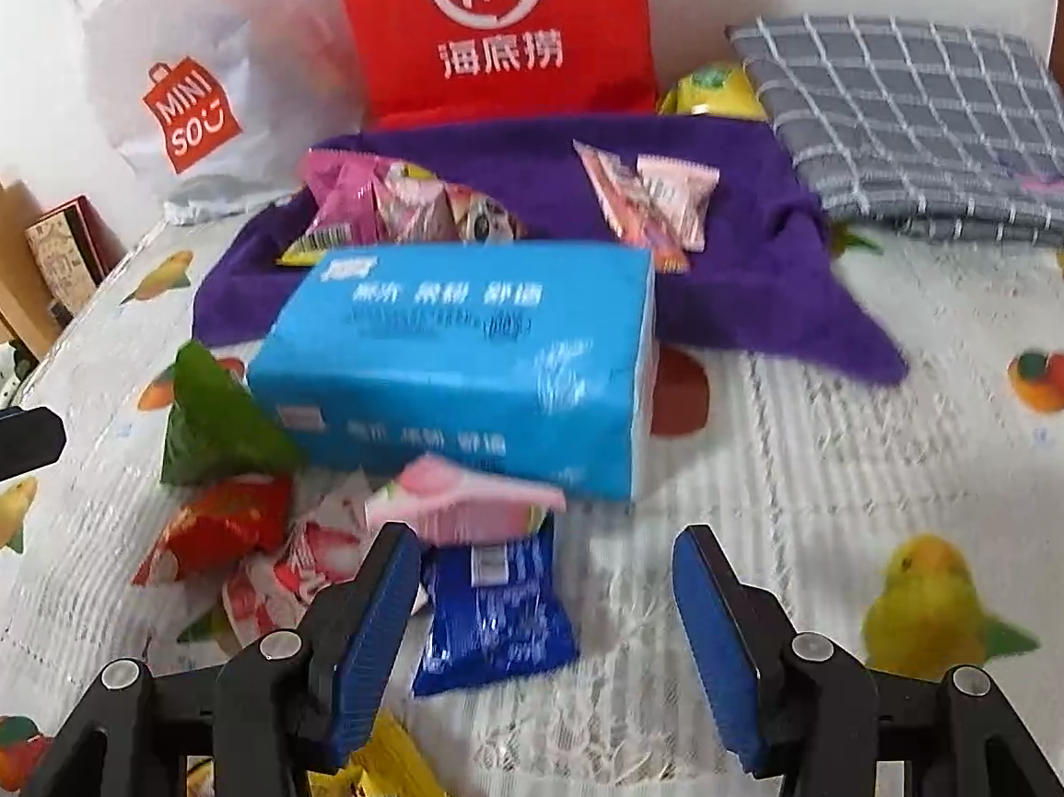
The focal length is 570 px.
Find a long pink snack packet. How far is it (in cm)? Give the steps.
Pixel: (450, 506)
Opposite edges: (380, 490), (543, 520)
Size in pixels = √((543 − 380)² + (520 − 490)²) = 166 px
Physical size ≈ 4.9 cm
Depth = focal length × physical size / size in pixels = 570 × 4.9 / 166 = 16.8 cm
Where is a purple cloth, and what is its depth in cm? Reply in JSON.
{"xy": [763, 286], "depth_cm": 23.3}
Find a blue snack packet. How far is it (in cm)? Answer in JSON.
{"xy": [501, 623], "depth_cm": 16.2}
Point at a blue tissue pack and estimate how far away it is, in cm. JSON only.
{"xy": [496, 357], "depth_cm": 18.8}
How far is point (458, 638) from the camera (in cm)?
15.9
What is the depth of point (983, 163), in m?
0.311
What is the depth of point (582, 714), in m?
0.156
